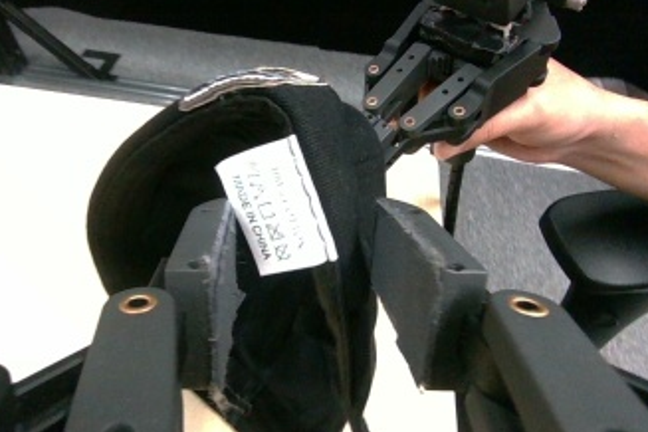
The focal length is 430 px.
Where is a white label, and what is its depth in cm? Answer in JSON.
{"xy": [266, 177], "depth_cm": 11.1}
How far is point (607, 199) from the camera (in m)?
0.390
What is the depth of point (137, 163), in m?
0.120
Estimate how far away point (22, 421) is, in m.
0.059
